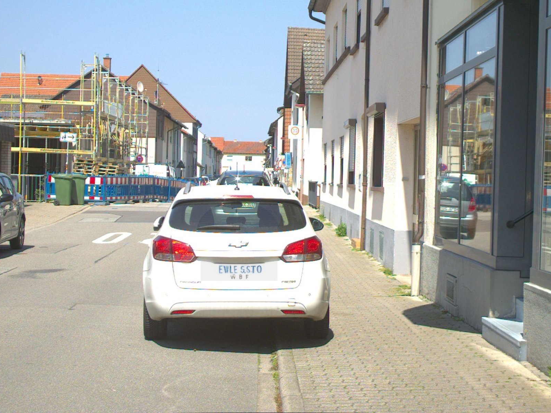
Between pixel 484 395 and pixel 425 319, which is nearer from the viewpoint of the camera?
pixel 484 395

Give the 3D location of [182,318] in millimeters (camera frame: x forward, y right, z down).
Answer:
(10478, -832, 989)

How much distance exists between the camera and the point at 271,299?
1039 cm

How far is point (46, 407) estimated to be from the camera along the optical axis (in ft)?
26.3

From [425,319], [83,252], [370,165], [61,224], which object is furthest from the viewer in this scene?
[61,224]

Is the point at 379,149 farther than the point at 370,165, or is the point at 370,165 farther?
the point at 370,165

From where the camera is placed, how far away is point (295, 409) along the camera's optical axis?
8081mm

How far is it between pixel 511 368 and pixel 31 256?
43.8ft

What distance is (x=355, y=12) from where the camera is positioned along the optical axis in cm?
3227

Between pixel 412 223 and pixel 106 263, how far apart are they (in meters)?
5.16

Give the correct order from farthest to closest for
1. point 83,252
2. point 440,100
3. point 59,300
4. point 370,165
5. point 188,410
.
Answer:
point 370,165 → point 83,252 → point 440,100 → point 59,300 → point 188,410

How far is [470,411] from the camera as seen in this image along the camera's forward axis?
787 centimetres

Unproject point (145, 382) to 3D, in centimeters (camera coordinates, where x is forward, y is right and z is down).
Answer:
(915, -101, 136)

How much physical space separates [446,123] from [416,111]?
290 centimetres

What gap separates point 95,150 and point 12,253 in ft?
89.8

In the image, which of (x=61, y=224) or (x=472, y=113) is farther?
(x=61, y=224)

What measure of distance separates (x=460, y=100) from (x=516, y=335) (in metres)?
5.49

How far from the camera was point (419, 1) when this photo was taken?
1764 centimetres

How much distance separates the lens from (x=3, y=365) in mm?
9636

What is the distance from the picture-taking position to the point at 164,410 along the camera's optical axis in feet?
26.4

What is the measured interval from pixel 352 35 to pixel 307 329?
21.0 meters

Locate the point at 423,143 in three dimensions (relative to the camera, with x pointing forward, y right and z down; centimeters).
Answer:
(1899, 237, -101)

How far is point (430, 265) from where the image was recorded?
51.2 feet
